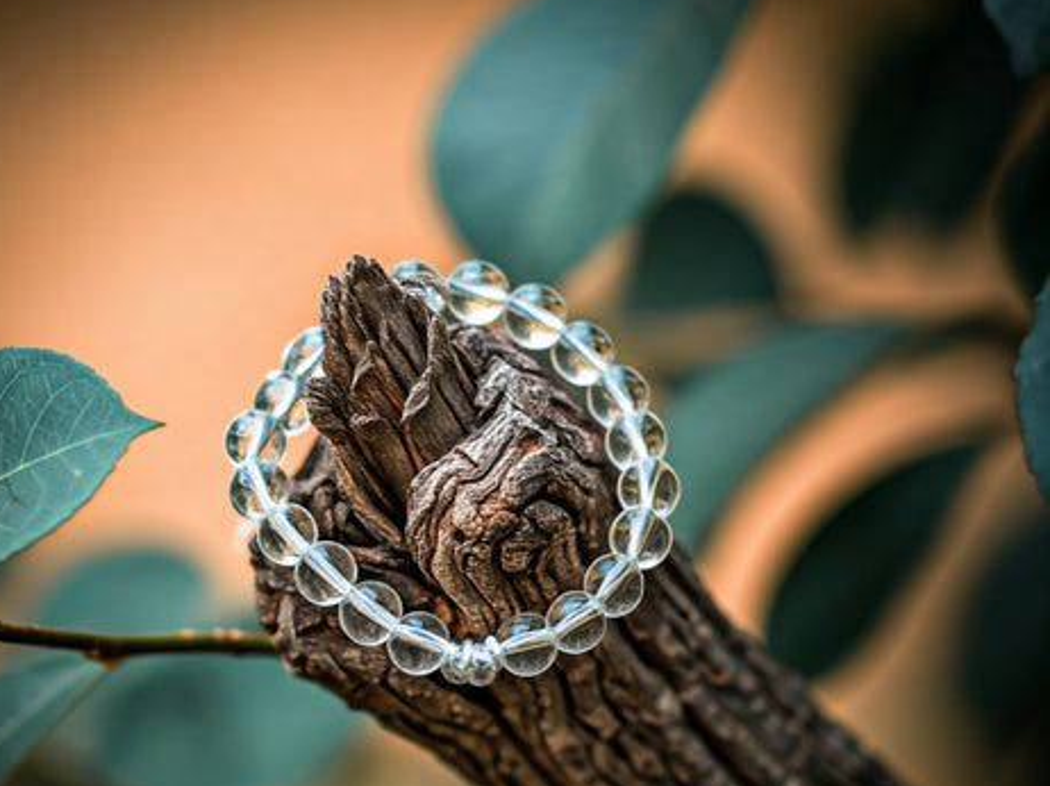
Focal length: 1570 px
<question>I want to know how far the beaded bracelet at [380, 598] is from the camera. No need to be exact.</question>
<answer>From the lens, the beaded bracelet at [380, 598] is about 23 cm away.</answer>
<question>I want to know how far the green leaf at [592, 94] is from the camera. No need to be exact.</question>
<answer>From the lens, the green leaf at [592, 94] is about 34 cm away.</answer>
<question>I want to know how far pixel [189, 682] is from the camera. No need to be exact.</question>
<answer>From the lens, pixel [189, 682] is about 43 cm away.</answer>
<question>I want to know how far pixel [448, 714] is from the camera. No need to be exact.</question>
<answer>From the lens, pixel [448, 714] is about 24 cm away.</answer>
<question>I want to know how far pixel [898, 85] is from the camera. No need to be exact.</question>
<answer>From the lens, pixel [898, 85] is about 40 cm away.</answer>
<question>I want to know how far pixel [905, 482] is from the camera. No need to be exact.</question>
<answer>From the lens, pixel [905, 482] is about 36 cm away.</answer>
